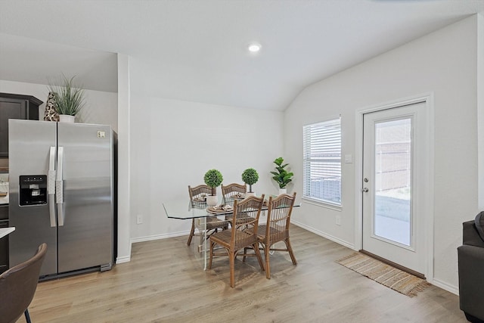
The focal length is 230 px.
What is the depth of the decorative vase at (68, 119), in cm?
279.9
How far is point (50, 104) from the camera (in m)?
2.86
